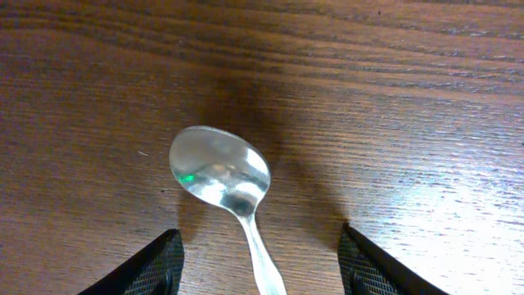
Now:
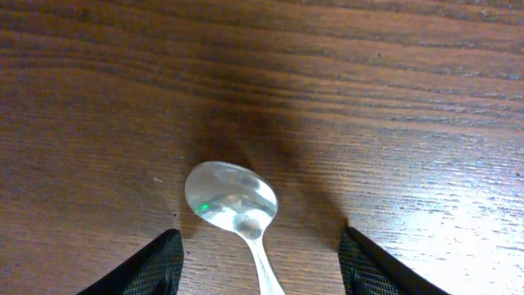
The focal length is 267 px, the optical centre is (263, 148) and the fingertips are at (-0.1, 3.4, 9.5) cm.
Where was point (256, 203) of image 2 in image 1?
[245, 175]
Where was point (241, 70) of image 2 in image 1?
[229, 31]
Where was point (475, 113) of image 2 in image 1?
[481, 78]
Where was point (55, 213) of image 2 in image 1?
[36, 191]
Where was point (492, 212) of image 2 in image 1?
[494, 185]
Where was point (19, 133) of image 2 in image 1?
out of view
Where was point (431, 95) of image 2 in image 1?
[435, 58]
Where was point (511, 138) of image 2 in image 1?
[518, 104]
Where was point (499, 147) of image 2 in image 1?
[504, 114]
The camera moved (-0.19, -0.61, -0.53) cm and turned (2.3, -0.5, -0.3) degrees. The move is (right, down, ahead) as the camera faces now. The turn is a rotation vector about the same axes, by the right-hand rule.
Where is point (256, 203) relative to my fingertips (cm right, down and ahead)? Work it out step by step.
Match in image 1: (245, 175)
Lens distortion: small
Corrected for the turn = (245, 175) rotated by (-2.3, 0.5, 0.3) degrees = (247, 186)
Parallax in y = 186 − 203 = -17 px
Pixels from centre = 186 − 148 = 38 px
Depth = (focal length × move down − pixels from centre × move ahead) / parallax = (267 × (-0.61) − 38 × (-0.53)) / (-17) = (-162.87 − (-20.14)) / (-17) = -142.73 / (-17) = 8.4 cm
Right of the camera = (x − centre x) × depth / focal length = (256 − 263) × 8.4 / 267 = -0.2 cm
Down from the camera = (y − centre y) × depth / focal length = (203 − 148) × 8.4 / 267 = 1.7 cm
Offset = (right, down, depth) − fingertips = (-0.2, 1.7, 8.4) − (-0.1, 3.4, 9.5) = (-0.1, -1.7, -1.1) cm
Would closing now pinch that exact spot? no
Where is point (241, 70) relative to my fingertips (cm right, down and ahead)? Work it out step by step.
Match in image 1: (229, 31)
Lens distortion: small
Corrected for the turn = (229, 31) rotated by (-2.3, 0.5, 0.3) degrees = (232, 44)
Parallax in y = 44 − 70 = -26 px
Pixels from centre = 44 − 148 = -104 px
Depth = (focal length × move down − pixels from centre × move ahead) / parallax = (267 × (-0.61) − (-104) × (-0.53)) / (-26) = (-162.87 − 55.12) / (-26) = -217.99 / (-26) = 8.4 cm
Right of the camera = (x − centre x) × depth / focal length = (241 − 263) × 8.4 / 267 = -0.7 cm
Down from the camera = (y − centre y) × depth / focal length = (70 − 148) × 8.4 / 267 = -2.5 cm
Offset = (right, down, depth) − fingertips = (-0.7, -2.5, 8.4) − (-0.1, 3.4, 9.5) = (-0.6, -5.9, -1.1) cm
Would closing now pinch that exact spot? no
